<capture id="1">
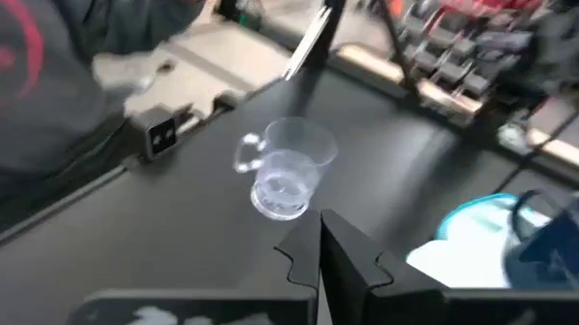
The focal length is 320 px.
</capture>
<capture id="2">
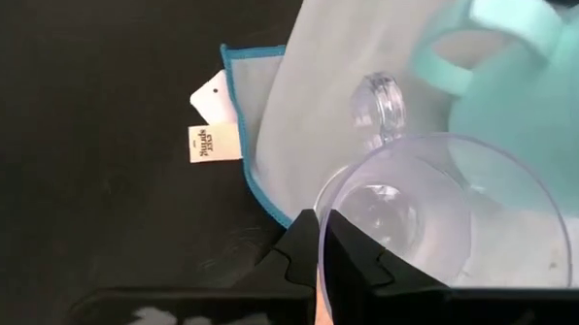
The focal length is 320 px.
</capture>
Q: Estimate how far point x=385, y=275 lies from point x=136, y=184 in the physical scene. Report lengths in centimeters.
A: 18.9 centimeters
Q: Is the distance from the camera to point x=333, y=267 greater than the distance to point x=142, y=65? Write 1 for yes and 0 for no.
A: 0
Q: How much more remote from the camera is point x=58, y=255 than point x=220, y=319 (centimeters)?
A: 17.1 centimeters
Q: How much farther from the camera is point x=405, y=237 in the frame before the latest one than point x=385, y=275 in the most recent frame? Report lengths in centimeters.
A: 30.5 centimeters
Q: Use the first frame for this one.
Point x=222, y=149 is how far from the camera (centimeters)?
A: 40.1 centimeters
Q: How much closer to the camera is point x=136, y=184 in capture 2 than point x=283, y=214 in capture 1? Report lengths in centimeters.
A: 14.0 centimeters
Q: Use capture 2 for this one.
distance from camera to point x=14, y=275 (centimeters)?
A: 20.5 centimeters
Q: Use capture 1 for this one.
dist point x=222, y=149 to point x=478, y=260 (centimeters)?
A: 31.0 centimeters
